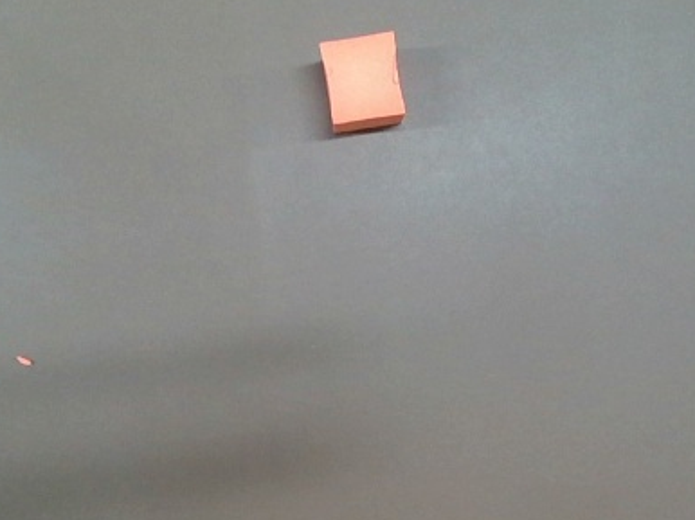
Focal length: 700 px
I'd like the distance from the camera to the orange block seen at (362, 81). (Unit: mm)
~556 mm
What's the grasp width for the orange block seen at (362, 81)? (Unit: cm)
~6.1 cm
